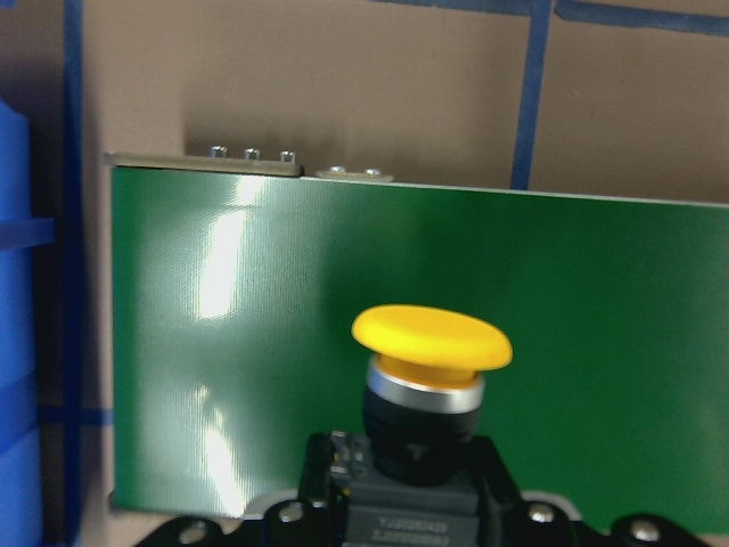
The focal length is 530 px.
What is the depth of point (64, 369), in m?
0.30
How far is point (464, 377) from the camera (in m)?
0.14
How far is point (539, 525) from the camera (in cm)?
10.6
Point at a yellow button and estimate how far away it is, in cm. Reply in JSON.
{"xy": [431, 347], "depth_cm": 13.5}
